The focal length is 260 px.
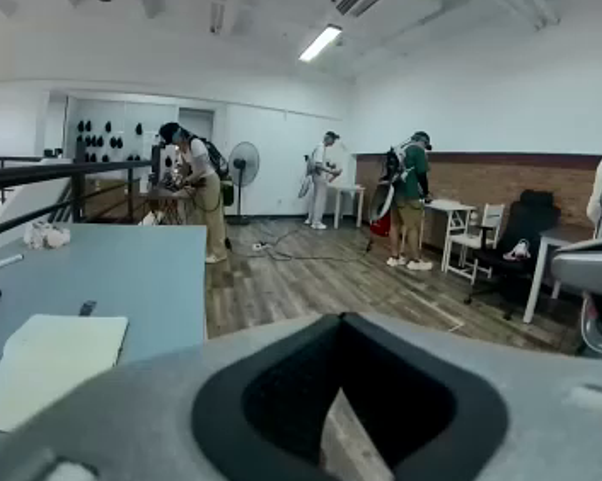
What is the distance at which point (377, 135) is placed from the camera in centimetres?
415.5

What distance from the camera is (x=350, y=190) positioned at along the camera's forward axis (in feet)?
14.790

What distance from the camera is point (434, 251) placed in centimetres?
331.4

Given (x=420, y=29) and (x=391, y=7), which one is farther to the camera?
(x=420, y=29)

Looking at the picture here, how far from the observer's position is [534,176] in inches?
75.94

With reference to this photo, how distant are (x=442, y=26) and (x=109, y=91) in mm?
5335

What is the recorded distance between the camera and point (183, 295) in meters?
0.629

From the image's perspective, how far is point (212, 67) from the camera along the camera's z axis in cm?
378.0

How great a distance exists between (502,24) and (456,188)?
2151 mm

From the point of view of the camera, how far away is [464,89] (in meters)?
2.433

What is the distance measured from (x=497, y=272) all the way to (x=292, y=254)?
240.9 centimetres

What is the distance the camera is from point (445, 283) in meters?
2.406

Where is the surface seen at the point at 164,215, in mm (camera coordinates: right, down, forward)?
(-2233, -340, 4044)

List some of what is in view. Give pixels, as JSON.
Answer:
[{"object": "notebook", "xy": [50, 365]}]

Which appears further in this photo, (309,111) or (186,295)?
(309,111)

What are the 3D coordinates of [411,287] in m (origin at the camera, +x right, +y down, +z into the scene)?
(1.062, 0.488, 2.381)

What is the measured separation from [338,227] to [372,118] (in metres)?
2.125

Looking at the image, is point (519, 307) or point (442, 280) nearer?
point (519, 307)
